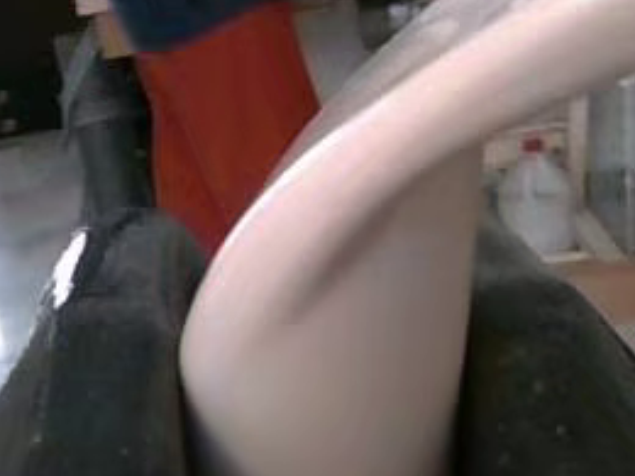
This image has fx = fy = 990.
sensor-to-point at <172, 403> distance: 6 centimeters
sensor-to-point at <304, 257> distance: 6 centimeters
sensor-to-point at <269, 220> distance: 6 centimeters
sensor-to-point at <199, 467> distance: 7 centimeters
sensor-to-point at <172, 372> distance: 6 centimeters
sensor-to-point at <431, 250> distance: 7 centimeters
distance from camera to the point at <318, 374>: 7 centimeters
